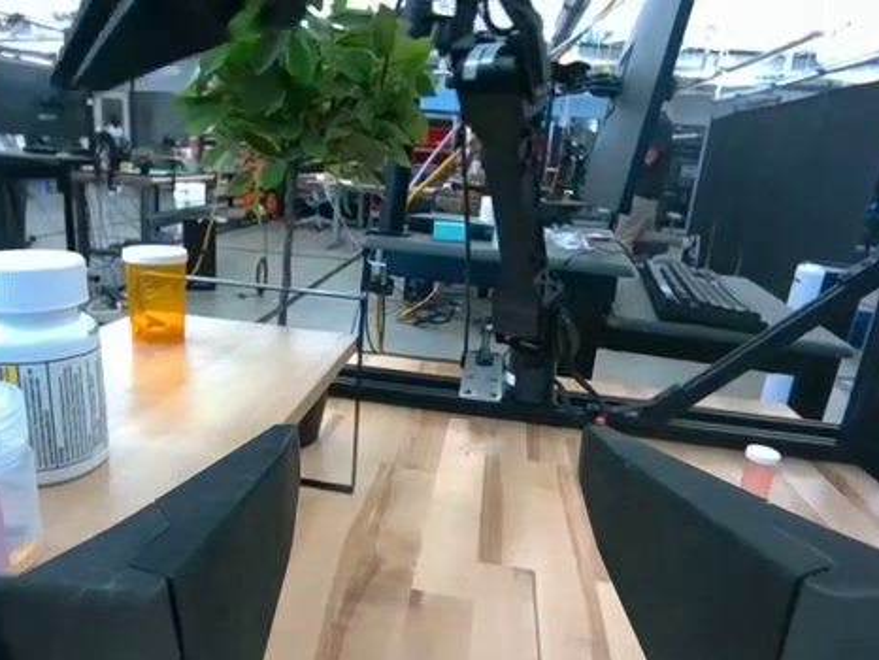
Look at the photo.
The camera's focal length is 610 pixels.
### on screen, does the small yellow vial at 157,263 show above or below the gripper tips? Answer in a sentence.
The small yellow vial at 157,263 appears above the gripper tips in the photo.

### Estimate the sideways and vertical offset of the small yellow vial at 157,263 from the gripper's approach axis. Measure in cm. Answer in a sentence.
To center the small yellow vial at 157,263 on the tool axis, the gripper moves 17.5 cm left and 3.8 cm down.

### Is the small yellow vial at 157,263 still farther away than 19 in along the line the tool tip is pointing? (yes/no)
no

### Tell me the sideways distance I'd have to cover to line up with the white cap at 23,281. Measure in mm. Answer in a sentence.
The lateral shift required before the jaws line up with the white cap at 23,281 is 153 mm left.

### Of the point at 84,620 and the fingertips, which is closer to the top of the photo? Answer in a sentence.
The fingertips are closer to the top edge than the point at 84,620.

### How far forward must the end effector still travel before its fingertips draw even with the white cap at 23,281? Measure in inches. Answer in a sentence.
In the gripper's forward direction, the gap from the tips to the white cap at 23,281 measures 5.3 in.

